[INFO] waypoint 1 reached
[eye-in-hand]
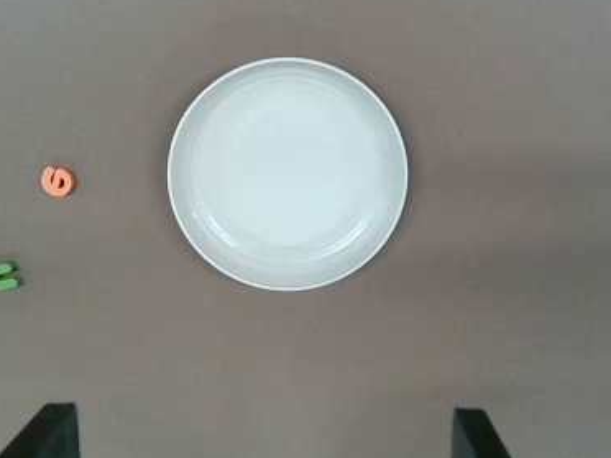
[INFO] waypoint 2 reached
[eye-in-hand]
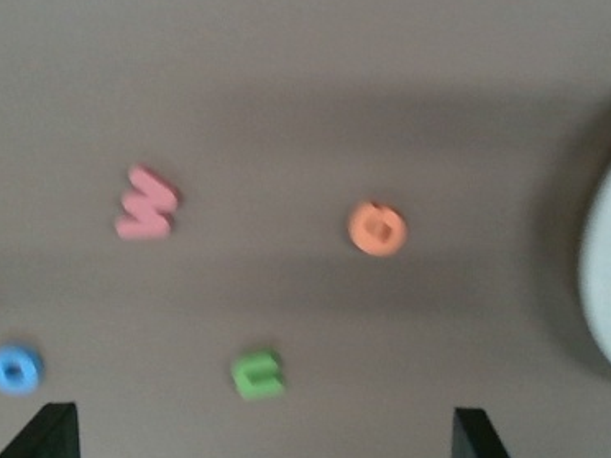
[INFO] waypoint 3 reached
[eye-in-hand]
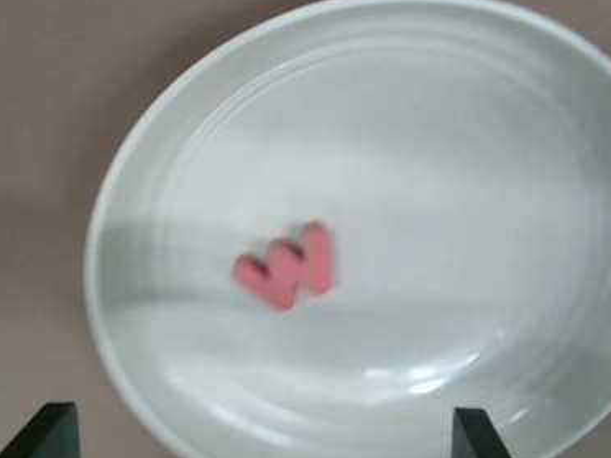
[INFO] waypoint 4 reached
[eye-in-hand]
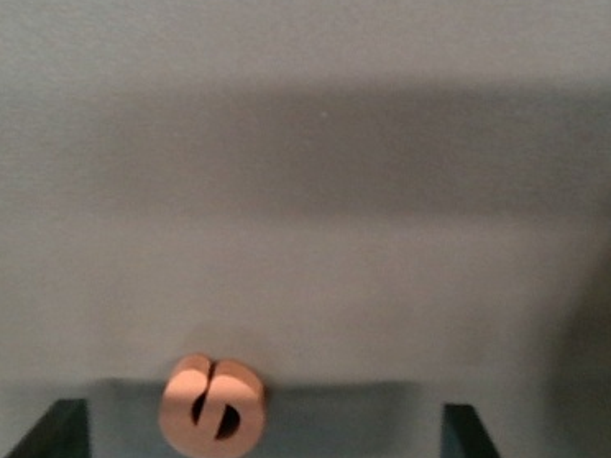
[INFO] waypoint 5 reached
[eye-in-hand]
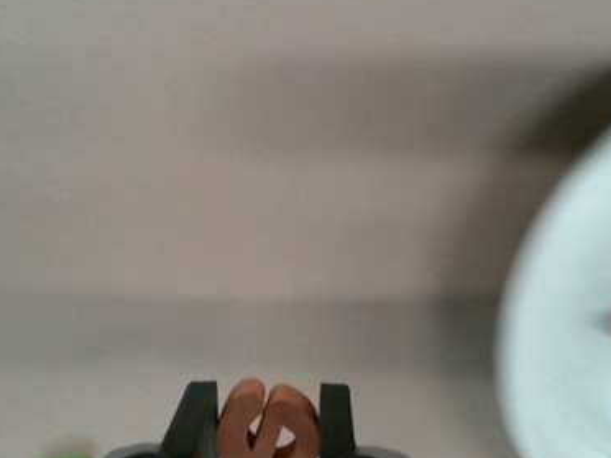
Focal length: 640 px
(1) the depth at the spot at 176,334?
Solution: 9.3 inches
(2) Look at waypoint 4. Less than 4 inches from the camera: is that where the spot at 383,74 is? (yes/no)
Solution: No
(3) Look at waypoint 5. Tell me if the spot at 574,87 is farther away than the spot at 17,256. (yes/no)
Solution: No
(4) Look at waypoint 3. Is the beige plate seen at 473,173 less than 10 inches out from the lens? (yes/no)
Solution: Yes
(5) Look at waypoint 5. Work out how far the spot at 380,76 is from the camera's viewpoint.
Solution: 7.7 inches
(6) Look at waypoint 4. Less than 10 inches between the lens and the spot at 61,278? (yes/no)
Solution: Yes
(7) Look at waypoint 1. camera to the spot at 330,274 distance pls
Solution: 22.0 inches
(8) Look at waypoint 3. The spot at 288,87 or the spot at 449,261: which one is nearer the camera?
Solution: The spot at 288,87
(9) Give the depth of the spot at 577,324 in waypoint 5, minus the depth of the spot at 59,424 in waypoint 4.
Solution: 3.2 inches
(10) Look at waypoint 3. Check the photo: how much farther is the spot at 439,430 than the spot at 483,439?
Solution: 5.1 inches
